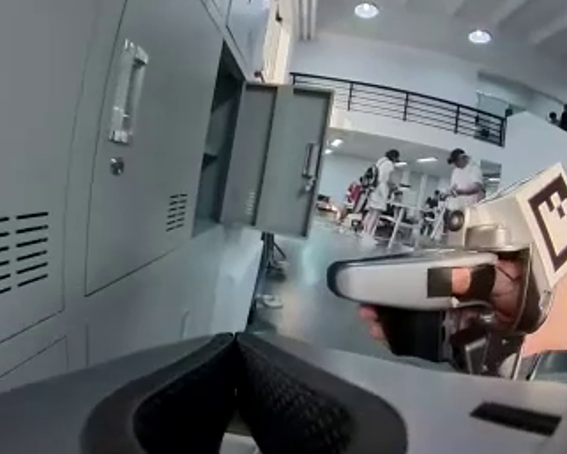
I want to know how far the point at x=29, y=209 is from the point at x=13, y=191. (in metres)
0.019 metres.
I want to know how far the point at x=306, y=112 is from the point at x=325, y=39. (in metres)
6.881 metres.
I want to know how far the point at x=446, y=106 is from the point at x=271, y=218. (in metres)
8.057 metres.
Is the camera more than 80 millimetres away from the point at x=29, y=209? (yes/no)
Yes.
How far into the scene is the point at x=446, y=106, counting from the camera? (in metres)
6.595 metres.
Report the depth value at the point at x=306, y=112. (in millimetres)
694 millimetres.
